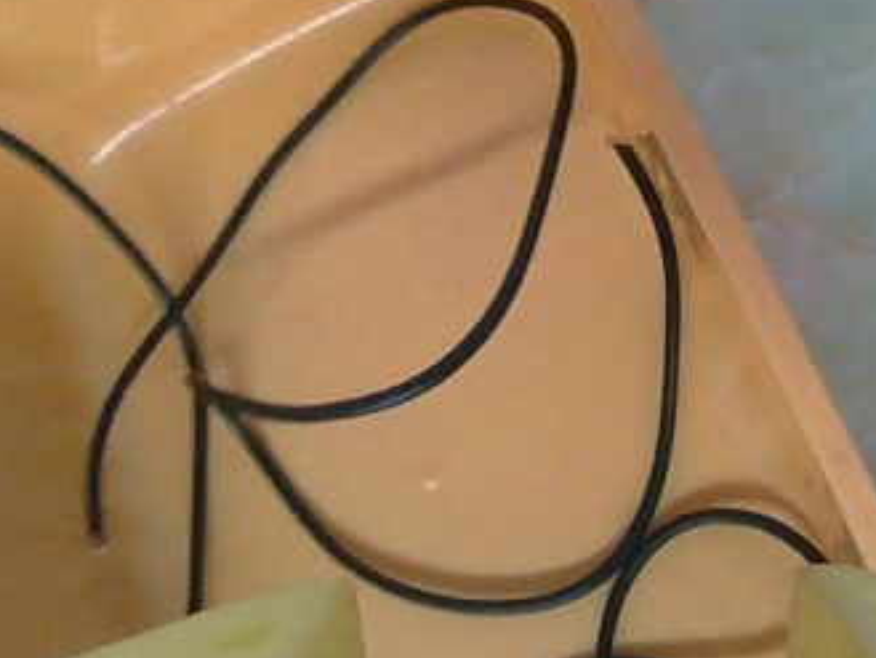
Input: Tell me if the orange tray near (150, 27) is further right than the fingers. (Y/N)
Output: N
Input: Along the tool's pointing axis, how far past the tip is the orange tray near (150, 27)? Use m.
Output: 0.153 meters
